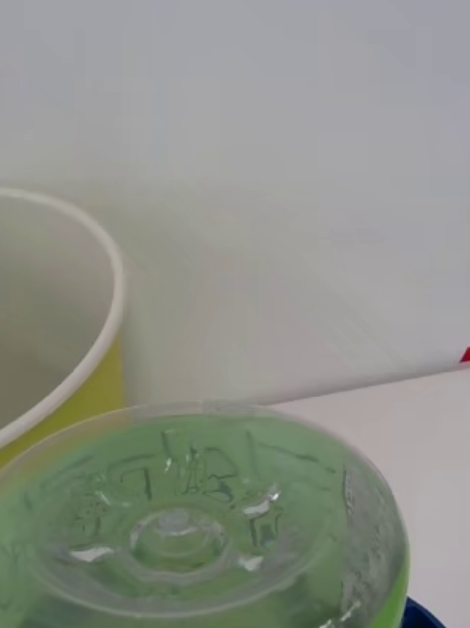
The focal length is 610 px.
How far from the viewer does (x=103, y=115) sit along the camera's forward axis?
0.339 meters

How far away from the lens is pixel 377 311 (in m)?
0.494

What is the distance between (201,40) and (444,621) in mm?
378

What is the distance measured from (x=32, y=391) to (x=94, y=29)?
0.236 meters

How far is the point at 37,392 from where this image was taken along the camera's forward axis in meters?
0.418

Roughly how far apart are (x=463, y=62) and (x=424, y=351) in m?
0.247

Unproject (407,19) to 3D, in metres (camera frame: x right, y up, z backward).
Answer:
(0.093, 0.159, -0.350)

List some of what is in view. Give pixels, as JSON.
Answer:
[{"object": "PET bottle", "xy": [179, 618]}]

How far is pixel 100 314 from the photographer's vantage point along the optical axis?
0.314m

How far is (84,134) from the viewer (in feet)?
1.124

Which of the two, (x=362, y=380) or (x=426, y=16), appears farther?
(x=362, y=380)

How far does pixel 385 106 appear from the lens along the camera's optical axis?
0.381 metres

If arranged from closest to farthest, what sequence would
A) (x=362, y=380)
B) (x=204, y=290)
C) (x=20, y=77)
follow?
(x=20, y=77)
(x=204, y=290)
(x=362, y=380)

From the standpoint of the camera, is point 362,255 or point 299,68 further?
point 362,255

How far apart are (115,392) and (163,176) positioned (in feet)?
0.507

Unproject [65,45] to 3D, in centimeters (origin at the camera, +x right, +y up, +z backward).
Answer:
(-8.6, 13.5, -31.1)

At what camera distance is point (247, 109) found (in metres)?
0.359

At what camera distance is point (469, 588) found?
0.396 m
